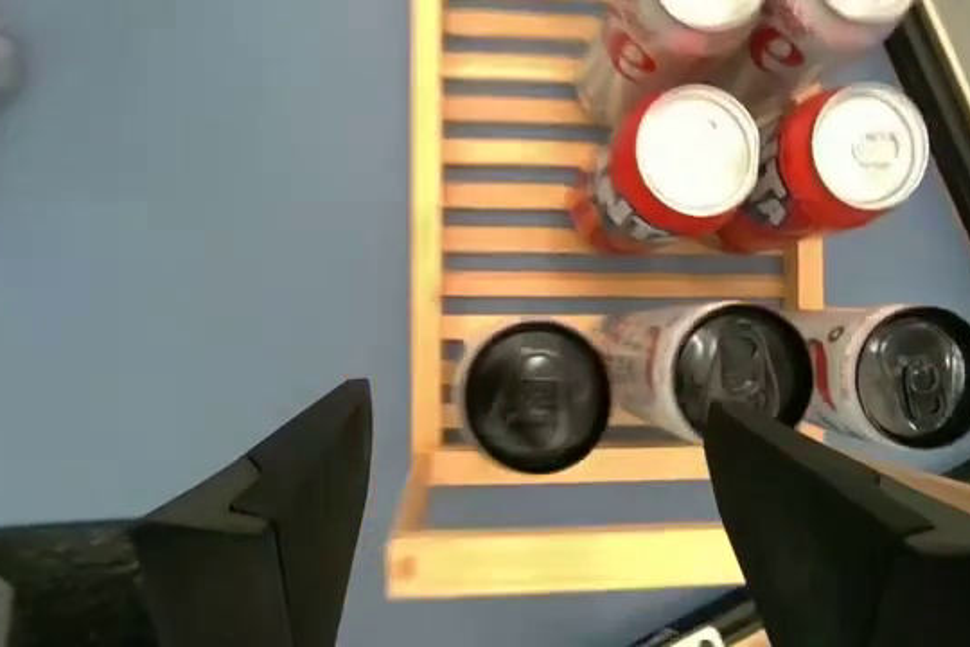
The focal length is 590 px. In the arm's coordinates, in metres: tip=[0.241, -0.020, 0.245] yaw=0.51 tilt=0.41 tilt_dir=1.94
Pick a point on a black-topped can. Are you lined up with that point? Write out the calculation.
Black-topped can: at (534, 394)
Where the gripper would land: (512, 392)
Gap right in the image ~ 0.008 m
Gap up in the image ~ -0.001 m
Image right, in the arm's axes = (cos(yaw), sin(yaw)) = (cos(0.51), sin(0.51)) = (0.873, 0.488)
Image up, in the arm's axes = (-sin(yaw), cos(yaw)) = (-0.488, 0.873)
Move = gap right * image right + gap up * image up = 0.008 * (0.873, 0.488) + (-0.001) * (-0.488, 0.873) = (0.007, 0.003) m
Goal = tip + move = (0.241, -0.020) + (0.007, 0.003) = (0.248, -0.017) m
Length of the move = sqrt(0.007**2 + 0.003**2) = 0.008 m
Lined up (within 0.02 m)? 0.008 < 0.02, so yes
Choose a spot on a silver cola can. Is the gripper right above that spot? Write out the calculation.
Silver cola can: at (665, 38)
Where the gripper would land: (512, 392)
Gap right in the image ~ 0.073 m
Gap up in the image ~ 0.157 m
Image right, in the arm's axes = (cos(yaw), sin(yaw)) = (cos(0.51), sin(0.51)) = (0.873, 0.488)
Image up, in the arm's axes = (-sin(yaw), cos(yaw)) = (-0.488, 0.873)
Move = gap right * image right + gap up * image up = 0.073 * (0.873, 0.488) + 0.157 * (-0.488, 0.873) = (-0.013, 0.173) m
Goal = tip + move = (0.241, -0.020) + (-0.013, 0.173) = (0.228, 0.153) m
Length of the move = sqrt((-0.013)**2 + 0.173**2) = 0.173 m
Lined up (within 0.02 m)? 0.173 >= 0.02, so no
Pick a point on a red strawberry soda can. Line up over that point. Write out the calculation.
Red strawberry soda can: at (845, 151)
Where the gripper would land: (512, 392)
Gap right in the image ~ 0.136 m
Gap up in the image ~ 0.096 m
Image right, in the arm's axes = (cos(yaw), sin(yaw)) = (cos(0.51), sin(0.51)) = (0.873, 0.488)
Image up, in the arm's axes = (-sin(yaw), cos(yaw)) = (-0.488, 0.873)
Move = gap right * image right + gap up * image up = 0.136 * (0.873, 0.488) + 0.096 * (-0.488, 0.873) = (0.072, 0.150) m
Goal = tip + move = (0.241, -0.020) + (0.072, 0.150) = (0.313, 0.130) m
Length of the move = sqrt(0.072**2 + 0.150**2) = 0.166 m
Lined up before moving (within 0.02 m)? 0.166 >= 0.02, so no
